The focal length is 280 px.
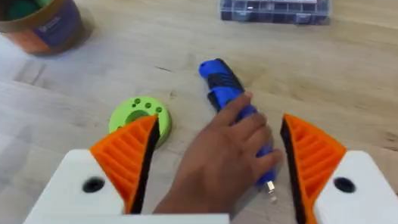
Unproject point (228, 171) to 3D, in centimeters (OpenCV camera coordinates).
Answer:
(3.0, 6.2, 28.7)

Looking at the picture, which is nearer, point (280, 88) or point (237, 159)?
point (237, 159)

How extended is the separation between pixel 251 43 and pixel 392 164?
11.01 inches

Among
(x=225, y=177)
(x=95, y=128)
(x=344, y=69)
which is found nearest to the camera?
(x=225, y=177)

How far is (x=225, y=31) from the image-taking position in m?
0.45

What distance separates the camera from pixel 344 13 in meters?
0.43

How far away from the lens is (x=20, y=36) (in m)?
0.42

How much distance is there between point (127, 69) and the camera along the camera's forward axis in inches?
18.38

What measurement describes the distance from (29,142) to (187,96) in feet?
0.91

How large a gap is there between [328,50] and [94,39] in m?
0.39

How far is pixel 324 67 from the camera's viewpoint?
0.42m

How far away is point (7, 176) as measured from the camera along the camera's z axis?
0.47 metres

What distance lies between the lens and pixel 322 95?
1.382 feet

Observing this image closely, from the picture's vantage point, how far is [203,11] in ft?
1.51

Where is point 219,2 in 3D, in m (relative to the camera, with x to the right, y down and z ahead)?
(0.034, -0.182, 0.458)

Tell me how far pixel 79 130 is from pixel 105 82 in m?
0.09

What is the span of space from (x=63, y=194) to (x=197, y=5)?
410mm

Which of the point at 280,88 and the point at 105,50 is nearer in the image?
the point at 280,88

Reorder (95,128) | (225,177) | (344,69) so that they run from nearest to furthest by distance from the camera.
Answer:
(225,177)
(344,69)
(95,128)

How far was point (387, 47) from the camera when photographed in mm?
415

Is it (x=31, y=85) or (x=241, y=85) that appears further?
(x=31, y=85)

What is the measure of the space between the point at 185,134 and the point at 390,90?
0.32 metres

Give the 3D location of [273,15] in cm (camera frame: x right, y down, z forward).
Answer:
(11.7, -15.2, 42.8)
